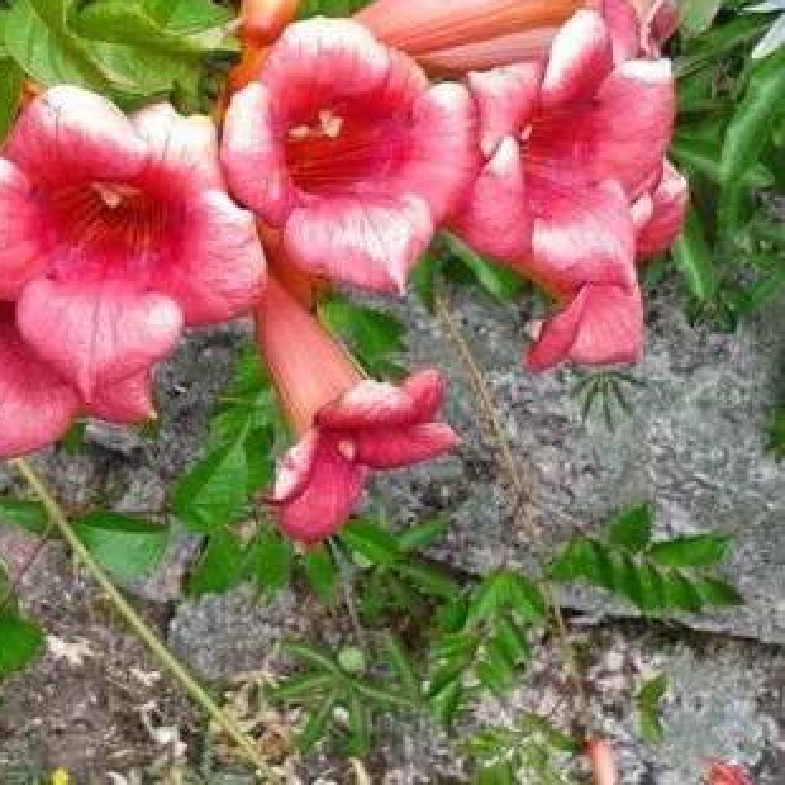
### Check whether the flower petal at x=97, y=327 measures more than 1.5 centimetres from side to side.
Yes

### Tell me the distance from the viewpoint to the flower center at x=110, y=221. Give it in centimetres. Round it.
It's about 41 centimetres away.

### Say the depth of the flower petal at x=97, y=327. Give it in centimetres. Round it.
Somewhere near 39 centimetres.

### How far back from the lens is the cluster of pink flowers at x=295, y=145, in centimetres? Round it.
Roughly 41 centimetres.

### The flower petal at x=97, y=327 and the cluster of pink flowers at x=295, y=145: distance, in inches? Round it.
Straight line: 2 inches.

